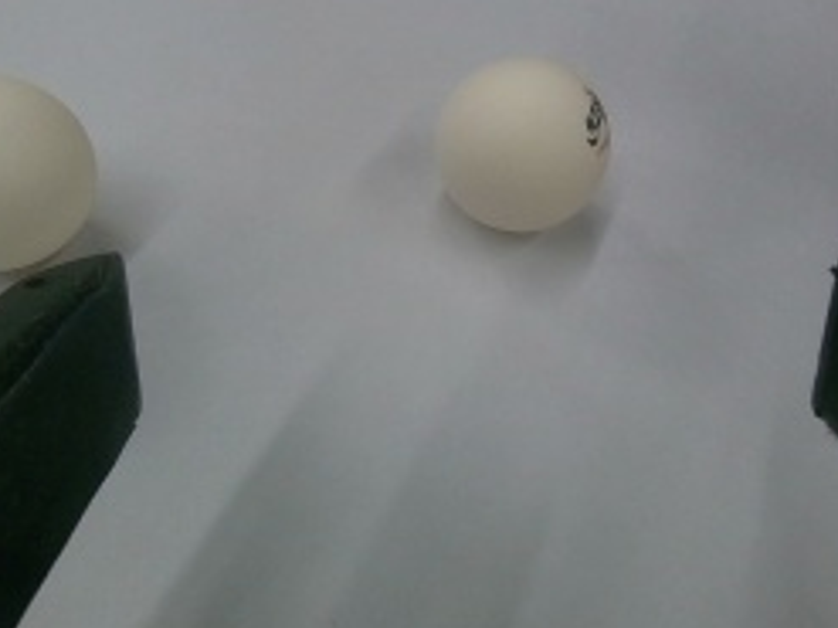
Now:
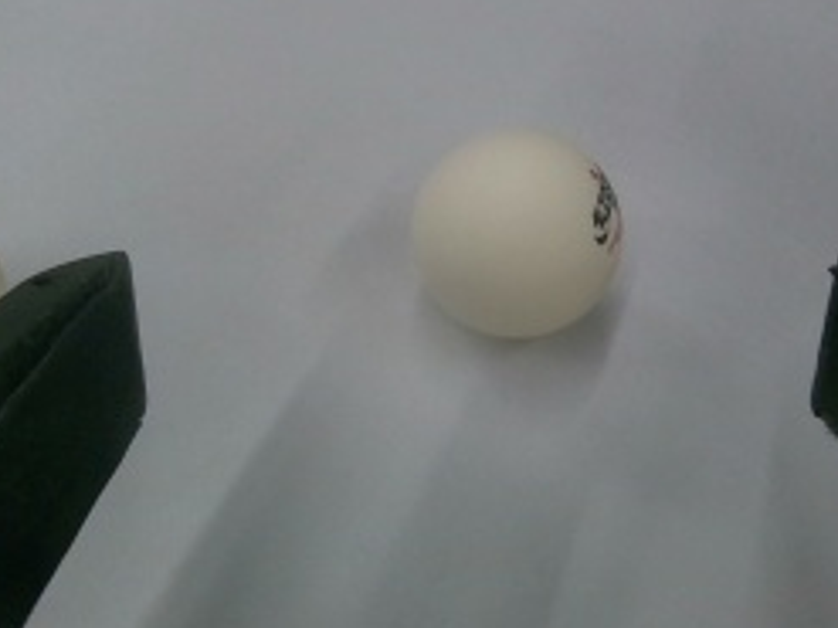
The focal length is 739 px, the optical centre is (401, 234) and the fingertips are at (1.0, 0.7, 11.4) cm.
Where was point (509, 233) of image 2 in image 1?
[518, 133]
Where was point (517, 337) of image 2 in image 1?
[520, 231]
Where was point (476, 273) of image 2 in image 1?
[489, 168]
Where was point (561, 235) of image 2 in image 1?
[560, 140]
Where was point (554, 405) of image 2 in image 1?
[551, 289]
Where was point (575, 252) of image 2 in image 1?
[571, 154]
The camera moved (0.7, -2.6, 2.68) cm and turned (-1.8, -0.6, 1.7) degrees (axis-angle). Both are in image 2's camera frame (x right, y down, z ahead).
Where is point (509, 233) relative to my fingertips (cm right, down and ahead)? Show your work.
Match in image 1: (518, 133)
Lens distortion: small
Without the rotation = (518, 133) rotated by (1.8, 0.6, -1.7) degrees = (523, 105)
Disparity in y = 105 - 233 = -128 px
Pixels from centre = 105 - 234 = -129 px
Depth = (focal length * move down - pixels from centre * move ahead) / disparity = (739 * (-2.6) - (-129) * 2.68) / (-128) = (-1921.4 - (-345.72)) / (-128) = -1575.68 / (-128) = 12.3 cm
Right of the camera = (x - centre x) * depth / focal length = (509 - 401) * 12.3 / 739 = 1.8 cm
Down from the camera = (y - centre y) * depth / focal length = (233 - 234) * 12.3 / 739 = 0.0 cm
Offset = (right, down, depth) - fingertips = (1.8, 0.0, 12.3) - (1.0, 0.7, 11.4) = (0.8, -0.7, 0.9) cm
Would closing now pinch that exact spot? maybe
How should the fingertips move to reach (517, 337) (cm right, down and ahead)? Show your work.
Match in image 1: (520, 231)
Lens distortion: small
Without the rotation = (520, 231) rotated by (1.8, 0.6, -1.7) degrees = (528, 204)
Disparity in y = 204 - 337 = -133 px
Pixels from centre = 204 - 234 = -30 px
Depth = (focal length * move down - pixels from centre * move ahead) / disparity = (739 * (-2.6) - (-30) * 2.68) / (-133) = (-1921.4 - (-80.4)) / (-133) = -1841 / (-133) = 13.8 cm
Right of the camera = (x - centre x) * depth / focal length = (517 - 401) * 13.8 / 739 = 2.2 cm
Down from the camera = (y - centre y) * depth / focal length = (337 - 234) * 13.8 / 739 = 1.9 cm
Offset = (right, down, depth) - fingertips = (2.2, 1.9, 13.8) - (1.0, 0.7, 11.4) = (1.2, 1.2, 2.4) cm
Would closing now pinch that exact spot? no
